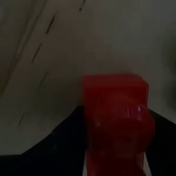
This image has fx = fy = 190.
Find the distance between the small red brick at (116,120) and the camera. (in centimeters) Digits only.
7.9
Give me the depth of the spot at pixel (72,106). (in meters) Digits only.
0.106
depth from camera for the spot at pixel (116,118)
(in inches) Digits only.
3.1
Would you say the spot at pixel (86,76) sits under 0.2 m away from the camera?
Yes.
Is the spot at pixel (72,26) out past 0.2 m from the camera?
No.
